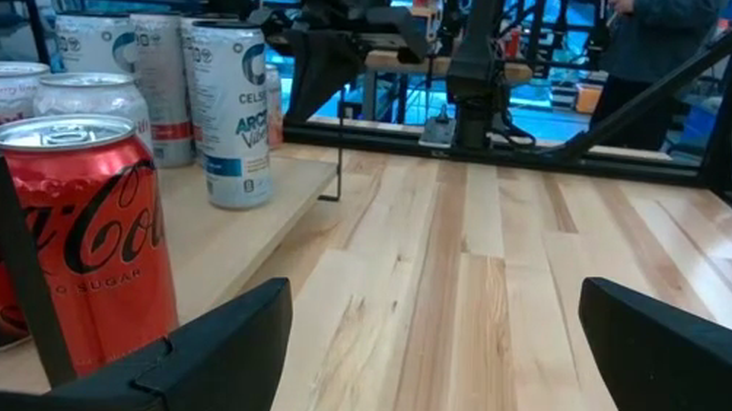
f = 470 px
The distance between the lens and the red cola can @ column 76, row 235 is 0.194m.
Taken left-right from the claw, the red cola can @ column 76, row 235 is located 0.142m left.
